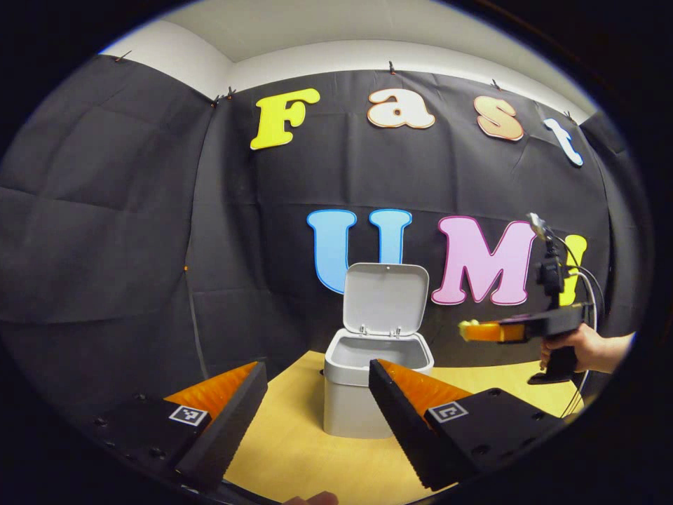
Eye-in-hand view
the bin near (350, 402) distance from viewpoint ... 13 inches
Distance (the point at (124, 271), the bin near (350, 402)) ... 30 inches
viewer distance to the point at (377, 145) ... 27 inches
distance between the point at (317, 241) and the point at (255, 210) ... 11 inches
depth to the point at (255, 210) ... 31 inches
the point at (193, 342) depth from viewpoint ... 26 inches
